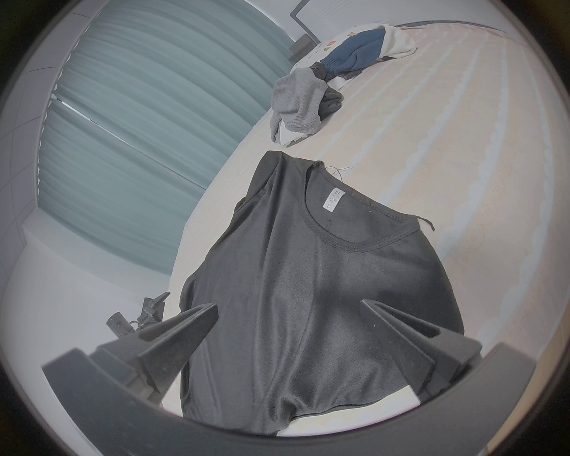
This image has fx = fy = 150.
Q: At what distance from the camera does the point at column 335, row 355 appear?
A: approximately 0.106 m
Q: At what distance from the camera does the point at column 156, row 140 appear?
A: approximately 1.021 m
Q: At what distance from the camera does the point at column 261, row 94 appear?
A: approximately 1.097 m
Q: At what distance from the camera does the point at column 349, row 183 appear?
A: approximately 0.187 m
